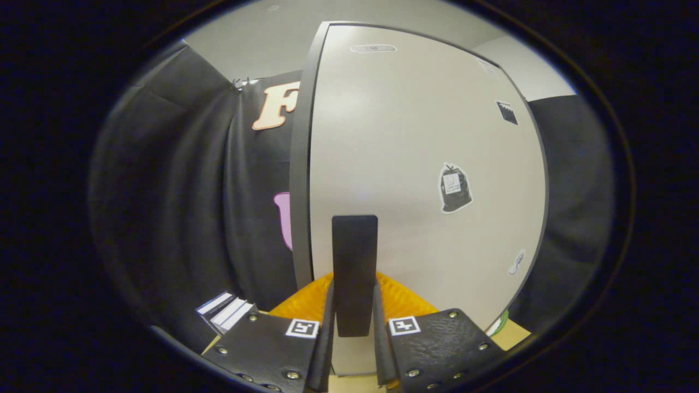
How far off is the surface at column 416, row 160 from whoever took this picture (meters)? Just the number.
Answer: 0.154
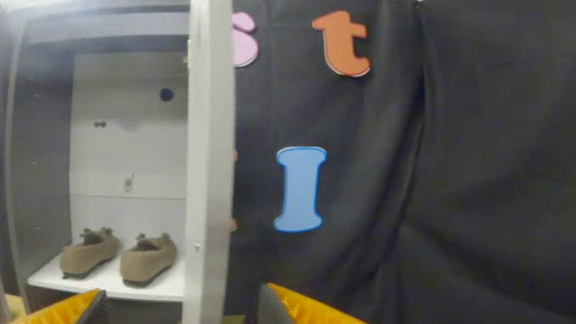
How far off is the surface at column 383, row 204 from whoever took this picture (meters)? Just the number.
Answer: 0.995
